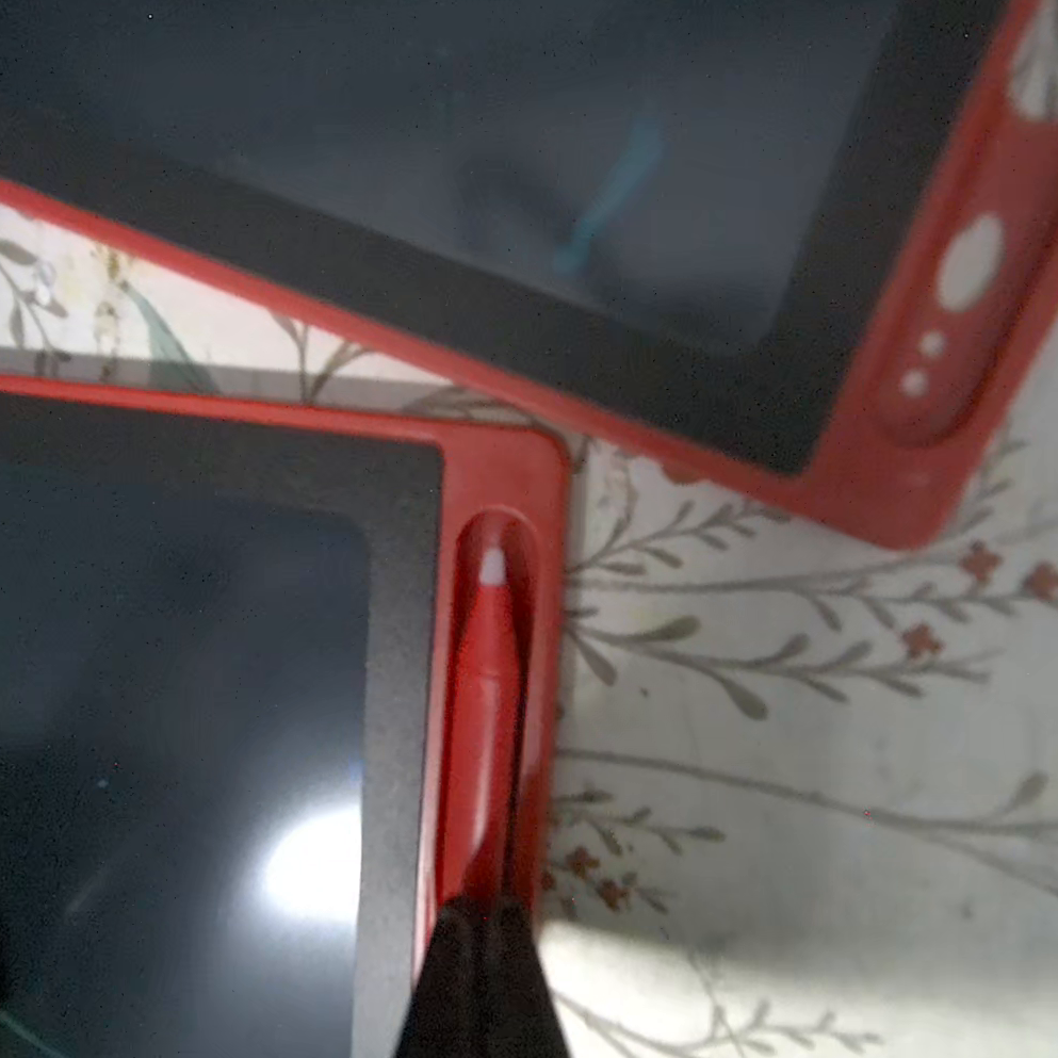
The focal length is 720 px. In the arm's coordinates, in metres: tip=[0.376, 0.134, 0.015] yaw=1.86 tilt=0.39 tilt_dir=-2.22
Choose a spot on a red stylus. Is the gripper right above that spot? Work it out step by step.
Red stylus: pixel (482, 752)
Where the gripper would land: (502, 915)
Error right in the picture ≈ -0.001 m
Error up in the picture ≈ 0.024 m
Picture right, in the arm's axes = (cos(yaw), sin(yaw)) = (cos(1.86), sin(1.86)) = (-0.285, 0.958)
Picture up, in the arm's axes = (-sin(yaw), cos(yaw)) = (-0.958, -0.285)
Move = error right × picture right + error up × picture up = -0.001 × (-0.285, 0.958) + 0.024 × (-0.958, -0.285) = (-0.023, -0.008) m
Goal = tip + move = (0.376, 0.134) + (-0.023, -0.008) = (0.353, 0.126) m
Length of the move = √((-0.023)² + (-0.008)²) = 0.024 m
Lined up (within 0.02 m)? 0.024 ≥ 0.02, so no
